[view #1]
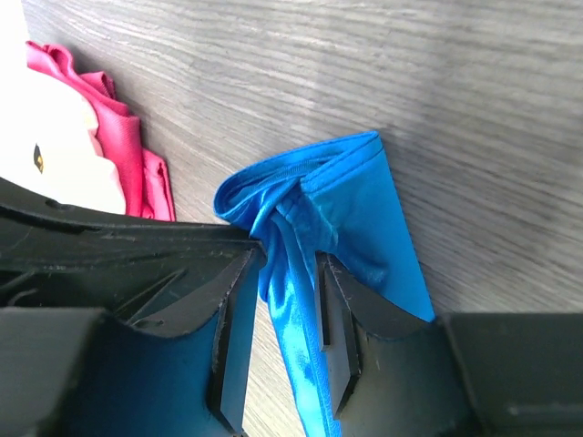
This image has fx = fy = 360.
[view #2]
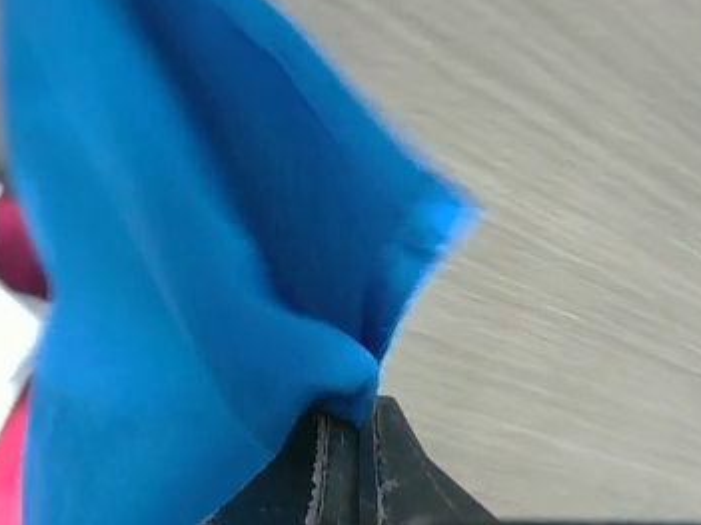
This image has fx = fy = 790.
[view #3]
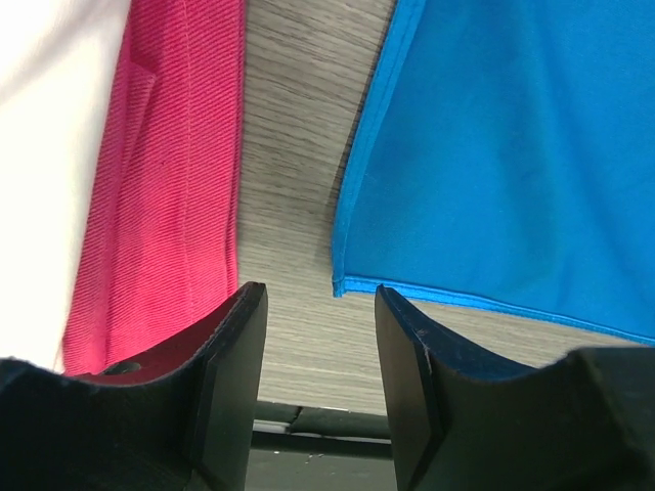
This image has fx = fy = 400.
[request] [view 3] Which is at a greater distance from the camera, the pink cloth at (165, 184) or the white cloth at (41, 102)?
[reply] The pink cloth.
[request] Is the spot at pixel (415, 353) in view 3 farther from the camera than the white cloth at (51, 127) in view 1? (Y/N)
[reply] N.
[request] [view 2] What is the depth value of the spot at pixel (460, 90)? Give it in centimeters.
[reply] 43.0 centimeters.
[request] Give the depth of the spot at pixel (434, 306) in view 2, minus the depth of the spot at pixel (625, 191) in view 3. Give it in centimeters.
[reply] 27.8 centimeters.
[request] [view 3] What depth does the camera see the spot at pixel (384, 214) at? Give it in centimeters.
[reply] 17.1 centimeters.
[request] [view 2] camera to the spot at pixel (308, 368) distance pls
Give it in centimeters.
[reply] 13.9 centimeters.
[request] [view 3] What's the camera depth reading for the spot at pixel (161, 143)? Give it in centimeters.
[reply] 13.7 centimeters.
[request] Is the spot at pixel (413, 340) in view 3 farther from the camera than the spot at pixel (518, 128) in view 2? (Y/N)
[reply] N.
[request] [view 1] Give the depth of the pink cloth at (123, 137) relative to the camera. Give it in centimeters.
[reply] 25.4 centimeters.
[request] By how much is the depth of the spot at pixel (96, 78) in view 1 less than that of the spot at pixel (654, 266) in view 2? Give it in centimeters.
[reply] 26.2 centimeters.
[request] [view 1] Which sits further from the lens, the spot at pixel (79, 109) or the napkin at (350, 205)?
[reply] The spot at pixel (79, 109).
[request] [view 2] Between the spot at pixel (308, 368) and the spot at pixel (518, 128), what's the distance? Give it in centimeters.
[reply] 34.4 centimeters.
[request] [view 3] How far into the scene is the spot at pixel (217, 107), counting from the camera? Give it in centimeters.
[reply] 13.5 centimeters.
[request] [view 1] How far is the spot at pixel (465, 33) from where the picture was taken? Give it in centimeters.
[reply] 10.1 centimeters.
